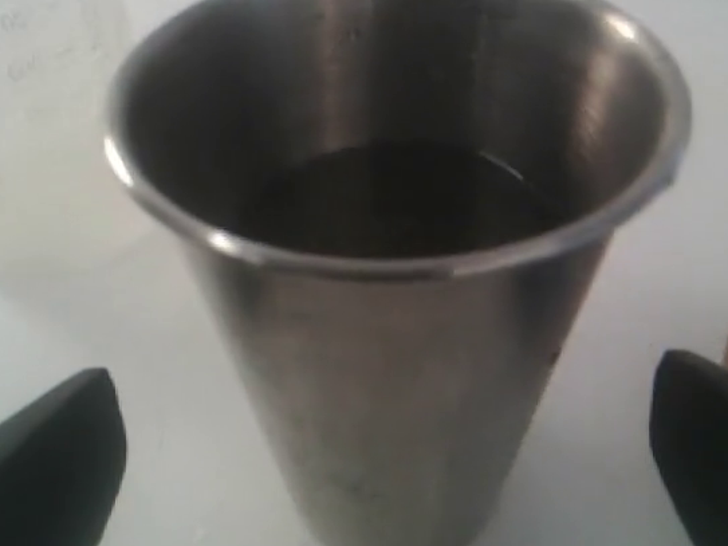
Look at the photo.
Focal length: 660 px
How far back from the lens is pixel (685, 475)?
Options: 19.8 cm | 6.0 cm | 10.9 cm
10.9 cm
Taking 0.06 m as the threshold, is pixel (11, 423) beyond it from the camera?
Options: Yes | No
Yes
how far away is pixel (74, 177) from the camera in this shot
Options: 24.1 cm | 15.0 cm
24.1 cm
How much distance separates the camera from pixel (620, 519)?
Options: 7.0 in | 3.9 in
7.0 in
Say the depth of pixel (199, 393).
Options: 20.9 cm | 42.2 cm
20.9 cm
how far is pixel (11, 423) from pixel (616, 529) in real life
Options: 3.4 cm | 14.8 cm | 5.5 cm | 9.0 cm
14.8 cm
